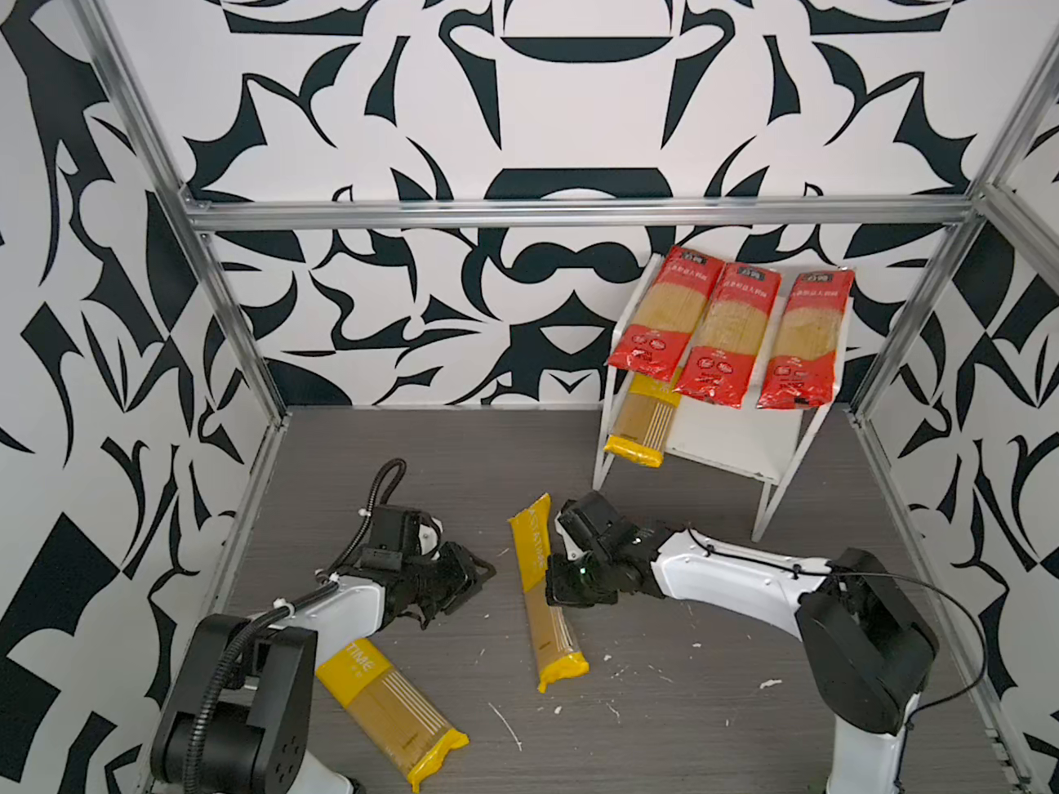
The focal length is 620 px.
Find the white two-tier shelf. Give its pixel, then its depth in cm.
(762, 445), 96.4 cm
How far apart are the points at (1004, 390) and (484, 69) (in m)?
0.86
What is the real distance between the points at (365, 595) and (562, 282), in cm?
66.7
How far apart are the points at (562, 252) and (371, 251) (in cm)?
31.6
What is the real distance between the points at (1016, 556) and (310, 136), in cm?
116.9
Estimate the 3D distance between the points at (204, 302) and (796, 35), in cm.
97.5
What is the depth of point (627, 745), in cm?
84.3
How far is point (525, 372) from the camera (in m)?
1.23
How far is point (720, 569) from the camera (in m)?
0.60
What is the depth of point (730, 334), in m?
0.83
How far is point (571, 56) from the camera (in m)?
0.82
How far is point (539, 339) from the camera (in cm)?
116.2
